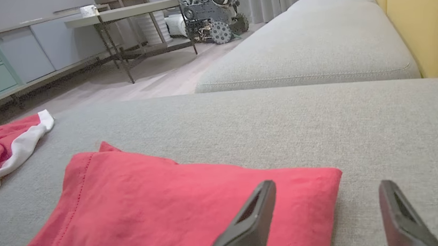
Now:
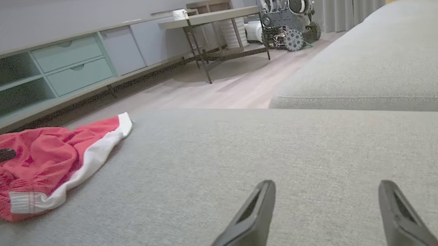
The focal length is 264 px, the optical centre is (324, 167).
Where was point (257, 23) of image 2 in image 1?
[178, 17]
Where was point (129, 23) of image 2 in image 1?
[29, 24]
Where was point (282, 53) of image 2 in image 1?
[210, 47]
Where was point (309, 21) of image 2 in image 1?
[235, 13]
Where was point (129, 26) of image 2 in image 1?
[29, 27]
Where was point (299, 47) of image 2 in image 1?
[227, 39]
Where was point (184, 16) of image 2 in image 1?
[94, 12]
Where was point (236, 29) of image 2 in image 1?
[155, 24]
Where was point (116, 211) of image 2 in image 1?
[54, 183]
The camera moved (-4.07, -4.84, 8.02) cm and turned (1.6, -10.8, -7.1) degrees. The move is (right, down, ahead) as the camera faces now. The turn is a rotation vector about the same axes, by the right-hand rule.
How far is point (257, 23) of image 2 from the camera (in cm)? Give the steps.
Same point in image 1: (178, 17)
Lens distortion: small
Corrected for the turn = (178, 17) rotated by (-1.6, 10.8, 7.1) degrees = (256, 25)
Disparity in y = 25 - 23 = 2 px, too small to triangulate
Estimated depth ≈ 306.0 cm
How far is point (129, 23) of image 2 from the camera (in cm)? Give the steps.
Same point in image 1: (29, 24)
Lens distortion: too large to triangulate
Estimated depth ≈ 192.5 cm
